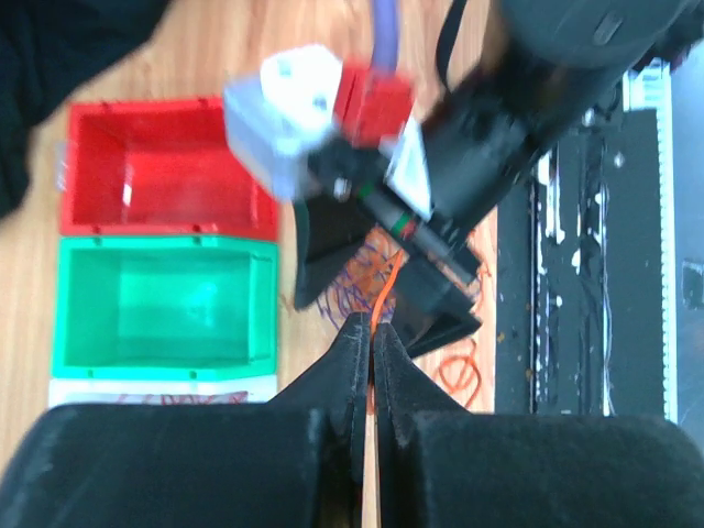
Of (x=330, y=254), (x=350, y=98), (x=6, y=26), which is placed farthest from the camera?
(x=6, y=26)

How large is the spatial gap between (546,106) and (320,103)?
9.4cm

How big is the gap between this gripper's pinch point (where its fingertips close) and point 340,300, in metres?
0.317

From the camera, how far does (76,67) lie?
19.91 inches

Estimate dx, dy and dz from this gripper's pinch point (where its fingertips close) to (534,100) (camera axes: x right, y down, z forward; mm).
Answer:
(66, -84, 35)

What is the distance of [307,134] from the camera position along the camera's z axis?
0.147 metres

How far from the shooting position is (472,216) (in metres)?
0.218

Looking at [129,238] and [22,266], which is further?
[22,266]

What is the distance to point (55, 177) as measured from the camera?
20.02 inches

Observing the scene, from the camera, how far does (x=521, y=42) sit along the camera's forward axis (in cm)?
14.9

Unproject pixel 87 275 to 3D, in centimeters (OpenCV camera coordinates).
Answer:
(-23.8, 1.0, 43.5)

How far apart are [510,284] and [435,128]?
0.277m

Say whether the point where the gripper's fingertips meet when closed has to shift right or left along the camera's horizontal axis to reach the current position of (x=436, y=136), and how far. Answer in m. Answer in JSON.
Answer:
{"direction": "right", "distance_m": 0.032}

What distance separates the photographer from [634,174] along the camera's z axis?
445mm

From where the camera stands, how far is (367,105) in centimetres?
15.1

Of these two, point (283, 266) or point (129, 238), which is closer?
point (129, 238)

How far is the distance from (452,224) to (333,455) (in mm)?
177

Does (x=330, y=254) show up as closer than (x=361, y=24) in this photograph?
Yes

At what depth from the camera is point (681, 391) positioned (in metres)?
0.422

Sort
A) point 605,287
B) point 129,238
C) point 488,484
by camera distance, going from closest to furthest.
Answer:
1. point 488,484
2. point 129,238
3. point 605,287

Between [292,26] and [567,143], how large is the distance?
0.306 meters

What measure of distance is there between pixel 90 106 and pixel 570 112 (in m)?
0.406

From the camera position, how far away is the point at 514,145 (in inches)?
8.28

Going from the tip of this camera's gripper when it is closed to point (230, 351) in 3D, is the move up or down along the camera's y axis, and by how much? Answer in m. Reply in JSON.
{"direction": "down", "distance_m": 0.065}

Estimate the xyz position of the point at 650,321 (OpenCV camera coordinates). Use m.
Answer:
(0.281, 0.054, 0.431)

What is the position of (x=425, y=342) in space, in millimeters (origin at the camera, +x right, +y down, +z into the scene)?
(42, 44, 266)

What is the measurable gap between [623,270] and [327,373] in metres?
0.432
